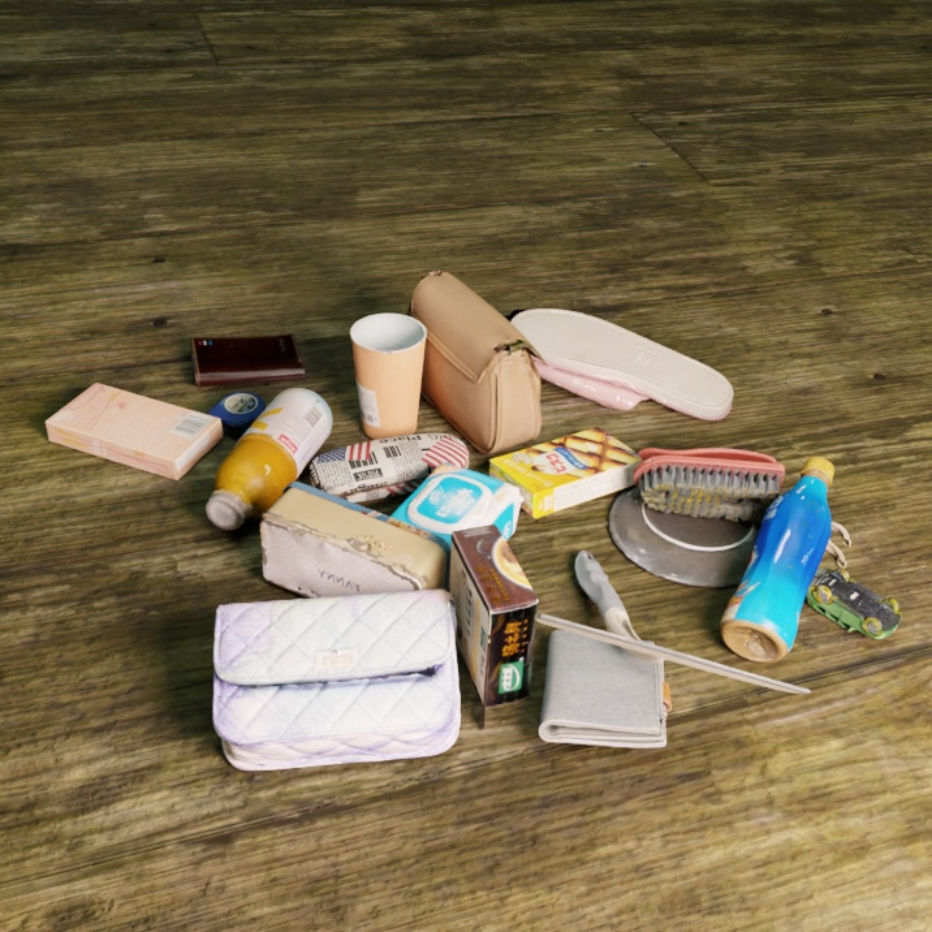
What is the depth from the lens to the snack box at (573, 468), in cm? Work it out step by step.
Edge pixels: (488, 463), (640, 461)
Actual size across the view ~ 15.6 cm
Size in pixels = sqrt((640 - 488)**2 + (463 - 461)**2) = 152 px
Focal length ~ 1190 px
Distance = focal length * actual size / size in pixels = 1190 * 15.6 / 152 = 122.1 cm
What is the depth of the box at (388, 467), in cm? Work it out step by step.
Edge pixels: (311, 483), (467, 447)
Actual size across the view ~ 16.3 cm
Size in pixels = sqrt((467 - 311)**2 + (483 - 447)**2) = 160 px
Distance = focal length * actual size / size in pixels = 1190 * 16.3 / 160 = 121.2 cm
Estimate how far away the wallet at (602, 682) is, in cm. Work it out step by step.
Edge pixels: (543, 689), (663, 689)
Actual size across the view ~ 10.0 cm
Size in pixels = 663 - 543 = 120 px
Distance = focal length * actual size / size in pixels = 1190 * 10.0 / 120 = 99.2 cm
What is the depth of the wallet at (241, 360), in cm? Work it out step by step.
Edge pixels: (193, 362), (299, 356)
Actual size across the view ~ 12.4 cm
Size in pixels = sqrt((299 - 193)**2 + (362 - 356)**2) = 106 px
Distance = focal length * actual size / size in pixels = 1190 * 12.4 / 106 = 139.2 cm
